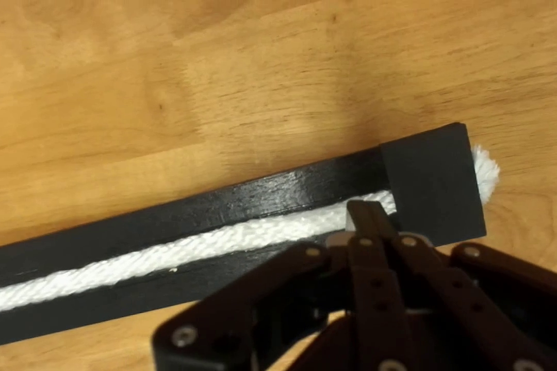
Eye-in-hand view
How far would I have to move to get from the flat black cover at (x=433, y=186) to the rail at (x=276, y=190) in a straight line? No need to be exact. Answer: 4 inches
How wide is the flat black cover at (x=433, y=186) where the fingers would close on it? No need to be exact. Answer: 2 inches
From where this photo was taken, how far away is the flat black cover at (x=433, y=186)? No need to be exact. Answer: 9 inches
